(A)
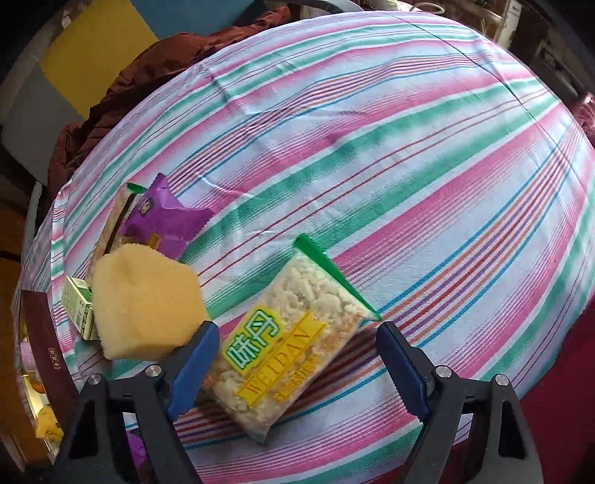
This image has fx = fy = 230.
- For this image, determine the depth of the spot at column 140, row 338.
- 8.0cm
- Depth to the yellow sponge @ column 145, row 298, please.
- 8.9cm
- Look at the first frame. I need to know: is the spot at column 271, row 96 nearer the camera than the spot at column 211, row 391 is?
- no
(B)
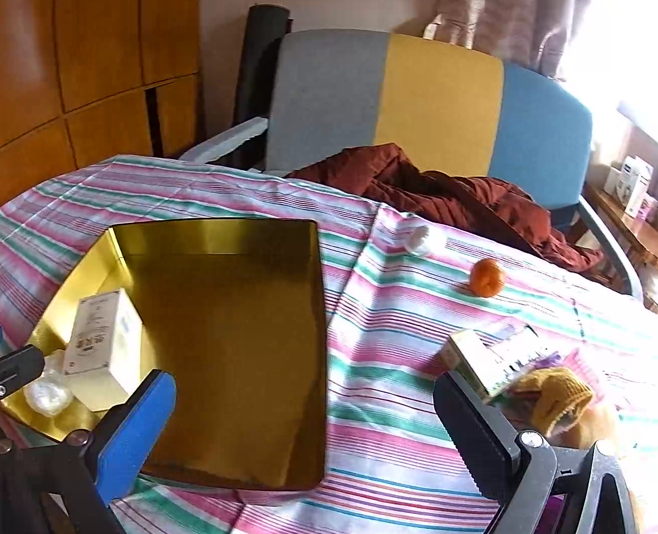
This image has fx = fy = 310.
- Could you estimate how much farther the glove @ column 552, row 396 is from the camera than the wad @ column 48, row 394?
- 4.4cm
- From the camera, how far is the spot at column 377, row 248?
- 41.7cm
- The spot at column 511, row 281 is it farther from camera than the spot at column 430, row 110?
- no
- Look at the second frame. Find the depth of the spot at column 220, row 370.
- 25.0cm
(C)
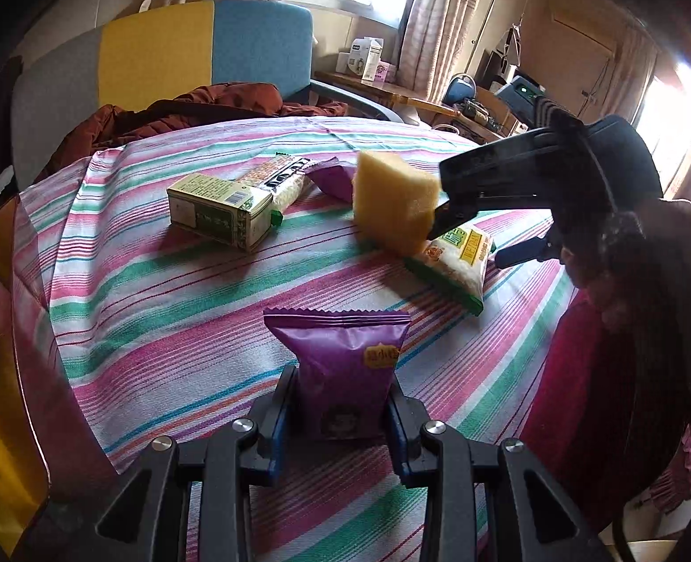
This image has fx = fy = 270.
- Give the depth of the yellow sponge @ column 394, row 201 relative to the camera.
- 17.3cm
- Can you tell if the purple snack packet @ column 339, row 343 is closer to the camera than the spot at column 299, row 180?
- yes
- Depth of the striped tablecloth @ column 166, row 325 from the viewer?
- 12.0cm
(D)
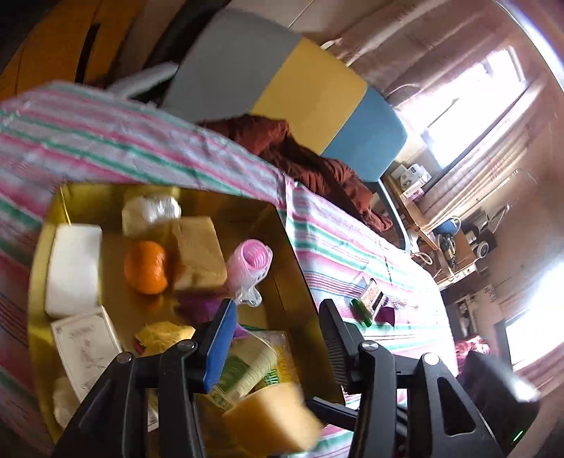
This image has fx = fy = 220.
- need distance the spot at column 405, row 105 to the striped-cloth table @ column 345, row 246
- 103.2cm
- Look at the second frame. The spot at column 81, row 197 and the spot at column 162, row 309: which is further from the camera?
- the spot at column 81, row 197
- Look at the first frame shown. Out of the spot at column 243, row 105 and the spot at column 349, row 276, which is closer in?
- the spot at column 349, row 276
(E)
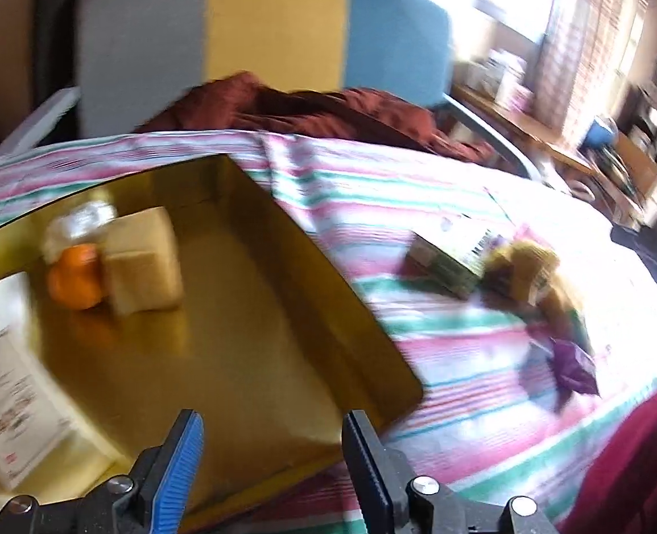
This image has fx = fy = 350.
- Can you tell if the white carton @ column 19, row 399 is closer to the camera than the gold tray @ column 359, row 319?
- yes
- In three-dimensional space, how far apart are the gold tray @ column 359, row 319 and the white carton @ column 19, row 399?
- 20.2cm
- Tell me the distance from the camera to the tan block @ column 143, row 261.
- 21.0cm
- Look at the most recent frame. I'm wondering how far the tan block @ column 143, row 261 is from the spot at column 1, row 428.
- 14.1cm
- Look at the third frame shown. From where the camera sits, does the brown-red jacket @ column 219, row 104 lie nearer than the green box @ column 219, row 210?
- no
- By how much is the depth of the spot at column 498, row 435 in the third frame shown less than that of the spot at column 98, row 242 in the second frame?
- 18.4cm
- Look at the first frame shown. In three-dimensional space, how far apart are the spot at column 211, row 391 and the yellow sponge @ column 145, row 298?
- 6.7cm
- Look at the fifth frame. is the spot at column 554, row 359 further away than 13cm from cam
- yes
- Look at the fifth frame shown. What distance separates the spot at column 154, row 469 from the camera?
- 7.2cm
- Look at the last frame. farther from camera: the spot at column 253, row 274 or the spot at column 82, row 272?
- the spot at column 253, row 274
